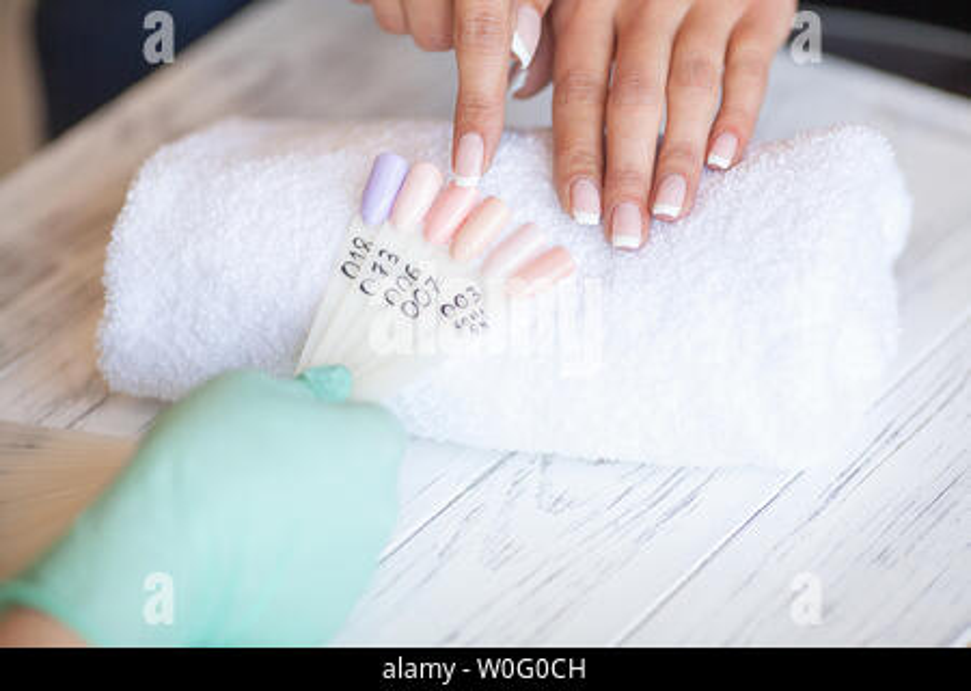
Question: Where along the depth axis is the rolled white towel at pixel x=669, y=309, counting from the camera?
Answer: 64.0 centimeters

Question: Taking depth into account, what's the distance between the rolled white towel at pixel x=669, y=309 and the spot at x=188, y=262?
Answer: 20.8 centimeters

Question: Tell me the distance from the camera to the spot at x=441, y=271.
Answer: 67.2 centimeters

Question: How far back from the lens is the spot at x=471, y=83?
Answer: 70.4 centimeters

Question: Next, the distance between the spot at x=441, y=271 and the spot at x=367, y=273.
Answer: 3.1 centimeters

